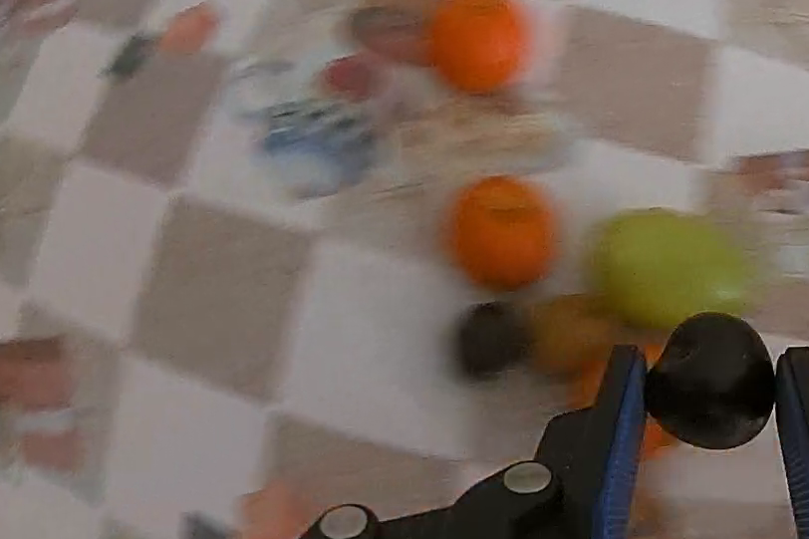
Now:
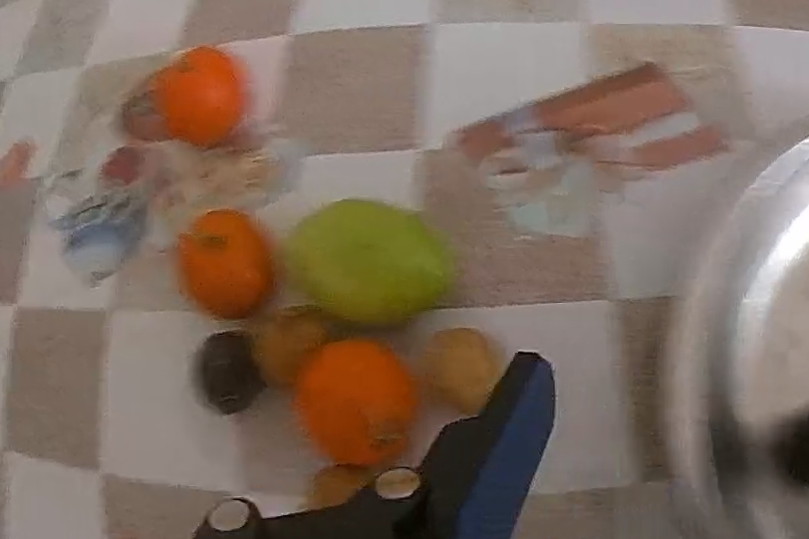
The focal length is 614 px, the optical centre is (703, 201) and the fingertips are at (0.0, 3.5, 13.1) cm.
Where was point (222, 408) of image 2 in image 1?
[466, 379]
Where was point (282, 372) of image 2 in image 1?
[563, 362]
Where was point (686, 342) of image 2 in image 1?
out of view
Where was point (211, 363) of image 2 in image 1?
[475, 335]
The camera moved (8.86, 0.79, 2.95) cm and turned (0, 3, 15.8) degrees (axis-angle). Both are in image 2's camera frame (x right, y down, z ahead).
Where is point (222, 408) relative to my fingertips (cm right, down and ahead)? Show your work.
Same point in image 1: (466, 379)
Lens distortion: too large to triangulate
Estimated depth ~ 14.0 cm
Right of the camera ~ -15.1 cm
Down from the camera ~ 6.5 cm
From the fingertips = (right, down, depth) - fingertips = (-15.1, 6.5, 14.0) - (0.0, 3.5, 13.1) = (-15.1, 3.0, 0.9) cm
Between the fingers? no
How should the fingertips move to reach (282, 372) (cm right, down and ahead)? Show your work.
Same point in image 1: (563, 362)
Lens distortion: too large to triangulate
Estimated depth ~ 14.5 cm
Right of the camera ~ -12.4 cm
Down from the camera ~ 5.0 cm
From the fingertips = (right, down, depth) - fingertips = (-12.4, 5.0, 14.5) - (0.0, 3.5, 13.1) = (-12.4, 1.5, 1.4) cm
Between the fingers? no
